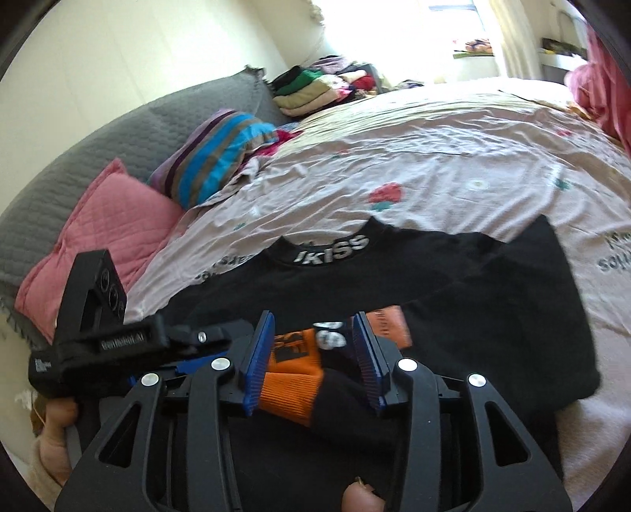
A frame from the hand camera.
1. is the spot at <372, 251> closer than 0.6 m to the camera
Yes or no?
yes
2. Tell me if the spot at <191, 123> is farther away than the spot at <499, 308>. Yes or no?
yes
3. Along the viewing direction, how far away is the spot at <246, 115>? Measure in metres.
0.930 m
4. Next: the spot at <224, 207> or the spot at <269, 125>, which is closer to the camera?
the spot at <224, 207>
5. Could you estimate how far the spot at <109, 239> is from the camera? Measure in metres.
0.572 m
